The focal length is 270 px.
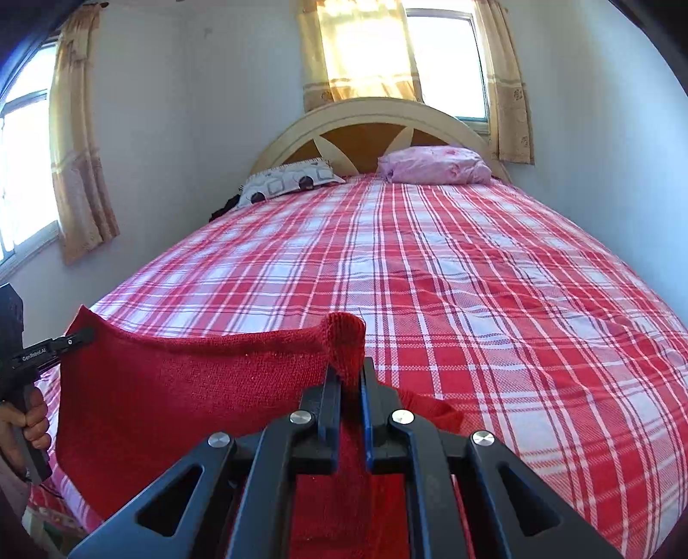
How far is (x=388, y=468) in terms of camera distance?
6.5 centimetres

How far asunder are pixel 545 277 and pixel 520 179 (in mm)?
1495

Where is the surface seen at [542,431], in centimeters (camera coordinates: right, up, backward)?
(17.3, -11.9, -16.2)

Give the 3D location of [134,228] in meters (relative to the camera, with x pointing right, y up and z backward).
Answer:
(-1.392, 0.446, -1.277)

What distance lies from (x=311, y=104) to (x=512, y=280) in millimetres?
1727

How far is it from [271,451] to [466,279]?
416mm

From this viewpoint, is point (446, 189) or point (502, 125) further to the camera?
point (502, 125)

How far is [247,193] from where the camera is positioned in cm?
131.6

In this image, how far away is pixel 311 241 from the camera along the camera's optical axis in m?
0.645

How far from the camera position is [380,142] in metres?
1.483

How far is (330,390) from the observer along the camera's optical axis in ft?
0.316

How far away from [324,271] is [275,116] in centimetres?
168.2

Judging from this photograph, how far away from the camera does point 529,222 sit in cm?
61.7

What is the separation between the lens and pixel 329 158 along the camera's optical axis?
5.274 ft

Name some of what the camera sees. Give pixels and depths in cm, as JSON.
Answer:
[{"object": "pillows", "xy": [433, 166], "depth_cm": 112.1}]

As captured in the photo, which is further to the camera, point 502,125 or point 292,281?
point 502,125

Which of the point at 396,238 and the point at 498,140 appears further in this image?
the point at 498,140

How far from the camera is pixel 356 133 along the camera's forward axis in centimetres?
147.8
